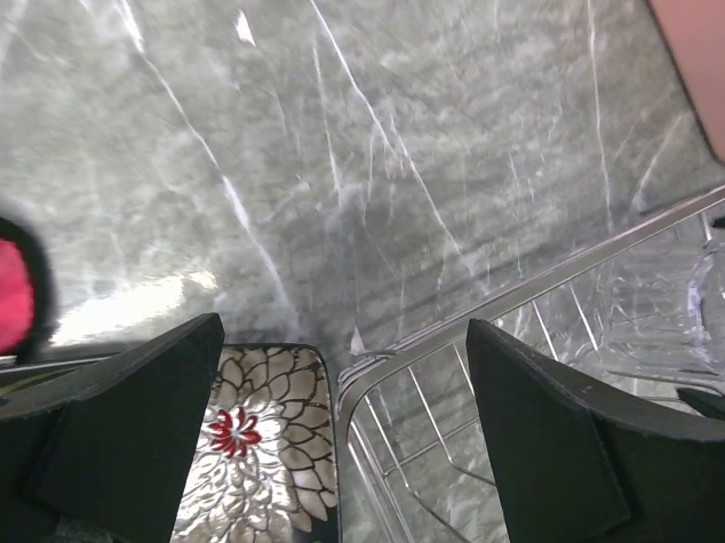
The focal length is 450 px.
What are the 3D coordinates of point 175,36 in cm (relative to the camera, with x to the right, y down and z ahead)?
(-10.4, -13.1, 24.6)

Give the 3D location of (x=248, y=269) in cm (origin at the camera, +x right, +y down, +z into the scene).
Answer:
(-6.5, -0.1, 25.7)

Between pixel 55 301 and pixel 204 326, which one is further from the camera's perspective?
pixel 55 301

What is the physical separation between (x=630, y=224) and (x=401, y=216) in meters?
0.178

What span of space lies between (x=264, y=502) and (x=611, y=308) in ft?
0.874

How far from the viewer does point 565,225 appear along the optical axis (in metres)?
0.312

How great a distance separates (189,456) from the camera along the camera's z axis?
0.124 m

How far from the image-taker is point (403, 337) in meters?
0.281

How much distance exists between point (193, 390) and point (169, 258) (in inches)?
5.48

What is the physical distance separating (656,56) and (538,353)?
1.105 ft

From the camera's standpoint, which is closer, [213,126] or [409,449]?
[213,126]

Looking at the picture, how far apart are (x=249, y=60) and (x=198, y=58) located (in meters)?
0.028

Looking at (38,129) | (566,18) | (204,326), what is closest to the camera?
(204,326)

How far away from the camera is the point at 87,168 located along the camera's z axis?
0.235 metres

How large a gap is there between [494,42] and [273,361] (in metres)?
0.249

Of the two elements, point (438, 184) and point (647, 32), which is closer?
point (438, 184)

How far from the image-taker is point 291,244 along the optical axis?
0.863ft

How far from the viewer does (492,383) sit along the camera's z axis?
121 mm

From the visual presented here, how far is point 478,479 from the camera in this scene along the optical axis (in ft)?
0.967

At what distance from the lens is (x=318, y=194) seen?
26.7 centimetres

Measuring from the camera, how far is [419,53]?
28.4 cm

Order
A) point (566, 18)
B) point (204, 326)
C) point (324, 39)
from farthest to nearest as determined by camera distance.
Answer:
point (566, 18), point (324, 39), point (204, 326)

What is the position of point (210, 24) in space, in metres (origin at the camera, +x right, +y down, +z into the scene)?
(-0.086, -0.140, 0.251)
